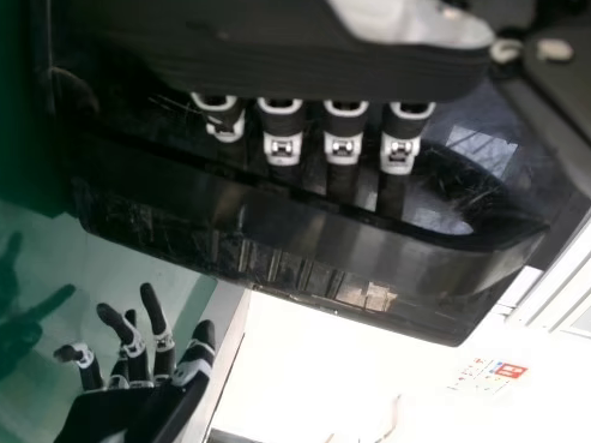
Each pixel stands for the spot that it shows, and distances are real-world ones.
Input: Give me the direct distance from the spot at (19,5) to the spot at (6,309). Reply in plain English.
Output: Straight line: 6.5 in.
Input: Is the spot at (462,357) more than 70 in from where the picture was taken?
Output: No
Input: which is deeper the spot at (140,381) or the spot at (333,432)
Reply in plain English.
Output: Looks like the spot at (333,432).
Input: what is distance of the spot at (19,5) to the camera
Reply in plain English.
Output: Somewhere near 6.8 in.
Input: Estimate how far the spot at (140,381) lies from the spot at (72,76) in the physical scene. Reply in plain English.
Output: That's roughly 7.3 in.
